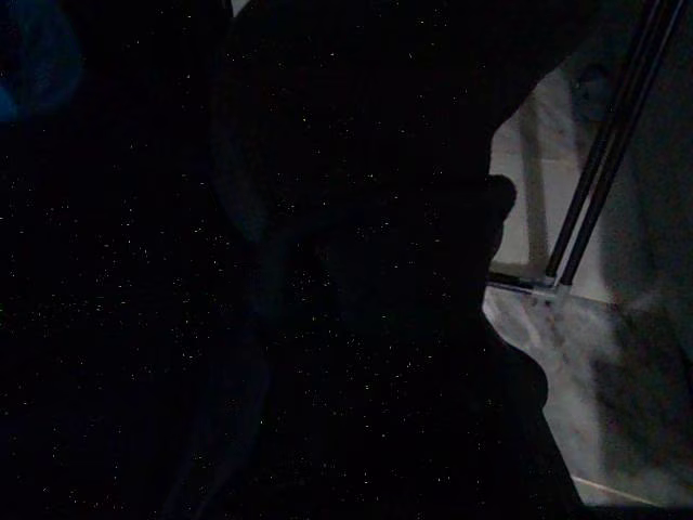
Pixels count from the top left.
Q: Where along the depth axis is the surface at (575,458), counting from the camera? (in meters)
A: 0.63m
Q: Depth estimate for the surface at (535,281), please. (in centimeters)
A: 73cm
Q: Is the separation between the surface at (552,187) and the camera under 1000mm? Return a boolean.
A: true
